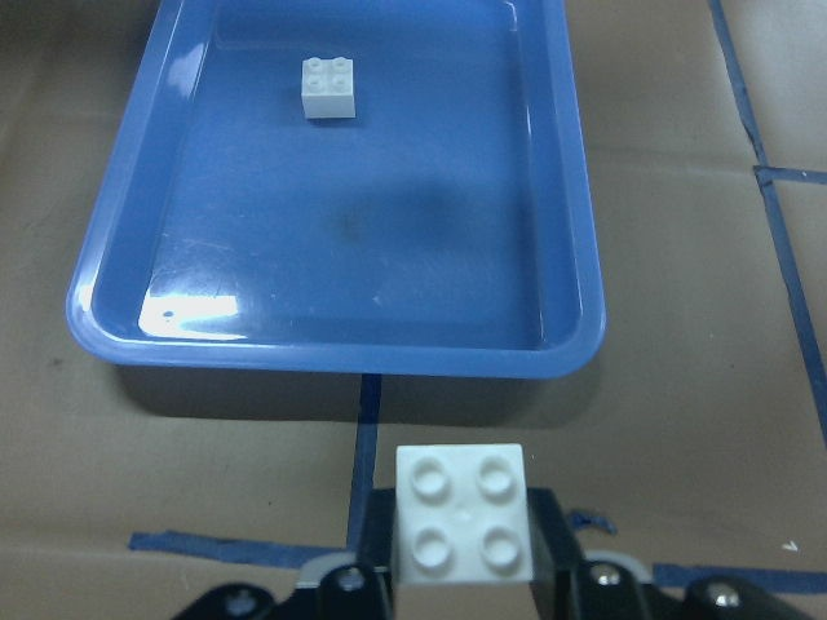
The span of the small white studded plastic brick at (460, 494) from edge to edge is 31mm.
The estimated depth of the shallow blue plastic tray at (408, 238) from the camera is 350mm.
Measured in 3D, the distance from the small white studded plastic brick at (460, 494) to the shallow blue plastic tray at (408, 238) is 221mm.
